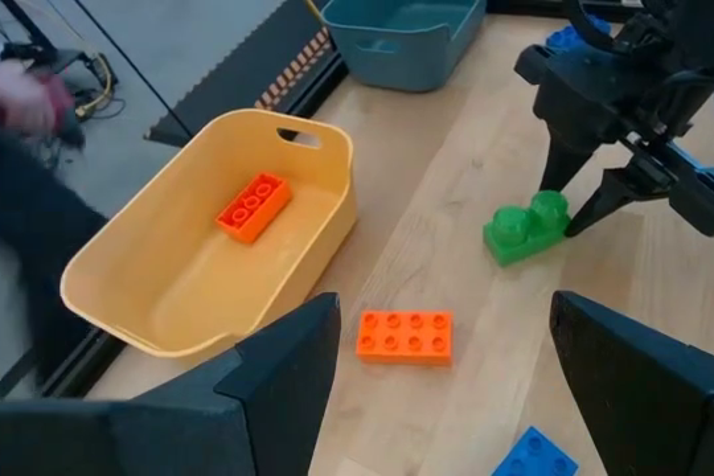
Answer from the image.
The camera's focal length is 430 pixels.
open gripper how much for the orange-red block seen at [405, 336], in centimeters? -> Roughly 3.5 centimeters.
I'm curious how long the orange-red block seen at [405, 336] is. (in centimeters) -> Roughly 6.4 centimeters.
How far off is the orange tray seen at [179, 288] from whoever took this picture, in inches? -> Roughly 14.2 inches.
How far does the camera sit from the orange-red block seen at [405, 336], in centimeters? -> Roughly 29.1 centimeters.
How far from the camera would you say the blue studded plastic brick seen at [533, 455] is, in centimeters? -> Roughly 23.6 centimeters.
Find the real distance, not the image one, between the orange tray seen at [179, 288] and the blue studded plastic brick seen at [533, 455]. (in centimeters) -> Roughly 30.2 centimeters.
